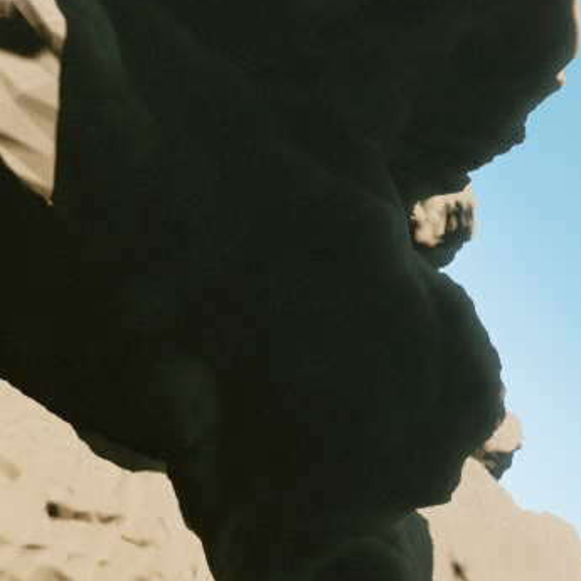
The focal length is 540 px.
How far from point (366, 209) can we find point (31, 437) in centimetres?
2091

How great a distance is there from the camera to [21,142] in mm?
17239

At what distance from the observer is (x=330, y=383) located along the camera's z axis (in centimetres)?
2643

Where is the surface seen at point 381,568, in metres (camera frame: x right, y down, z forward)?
(6.23, 18.91, 34.83)

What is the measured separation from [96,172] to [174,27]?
8.65 m

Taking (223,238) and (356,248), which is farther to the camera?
(356,248)

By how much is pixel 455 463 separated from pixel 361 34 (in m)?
23.6

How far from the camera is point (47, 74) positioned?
18.1 metres

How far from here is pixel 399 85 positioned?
100 feet

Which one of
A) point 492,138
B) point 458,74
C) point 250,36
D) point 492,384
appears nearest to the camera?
point 250,36

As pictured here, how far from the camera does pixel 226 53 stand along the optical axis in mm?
27361

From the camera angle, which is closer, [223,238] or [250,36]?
[223,238]

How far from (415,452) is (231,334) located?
11.7 meters

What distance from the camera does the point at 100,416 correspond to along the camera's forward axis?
2158 cm

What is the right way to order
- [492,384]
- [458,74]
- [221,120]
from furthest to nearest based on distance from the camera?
[458,74], [492,384], [221,120]

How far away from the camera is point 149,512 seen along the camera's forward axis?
46.0 feet

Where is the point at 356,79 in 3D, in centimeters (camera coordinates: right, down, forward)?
(366, -1111, 2938)

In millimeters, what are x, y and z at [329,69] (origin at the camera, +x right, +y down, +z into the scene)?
(2229, -11607, 29487)

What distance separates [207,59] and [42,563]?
21126 millimetres

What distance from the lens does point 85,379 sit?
21276 millimetres

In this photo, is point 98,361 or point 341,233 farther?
point 341,233

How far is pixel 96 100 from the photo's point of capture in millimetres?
19745

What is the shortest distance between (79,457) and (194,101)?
52.1ft
